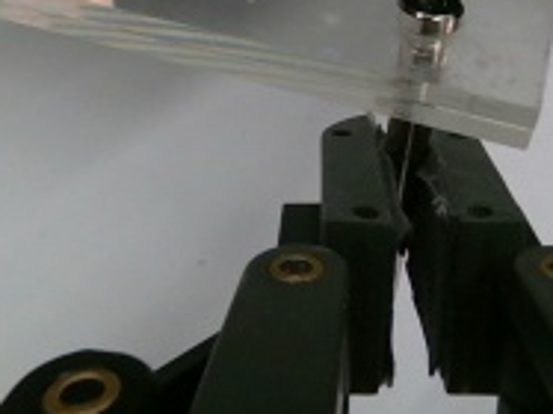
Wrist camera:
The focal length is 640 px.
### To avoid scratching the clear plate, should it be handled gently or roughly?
Gently

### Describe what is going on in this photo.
A thick transparent plate with a shiny metal fitting stands out at the top of the view. Below it, two dark jaws with worn inner faces are close together, with a thin strand or rod visible between them. The background is a plain pale grey surface.

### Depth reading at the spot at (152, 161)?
Roughly 19 cm.

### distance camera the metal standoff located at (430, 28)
Roughly 10 cm.

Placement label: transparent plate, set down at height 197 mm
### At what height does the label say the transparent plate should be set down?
The label says it should be set down at a height of 197 mm.

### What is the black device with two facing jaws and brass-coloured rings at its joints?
Gripper

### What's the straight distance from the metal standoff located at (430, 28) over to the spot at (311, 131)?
Roughly 10 cm.

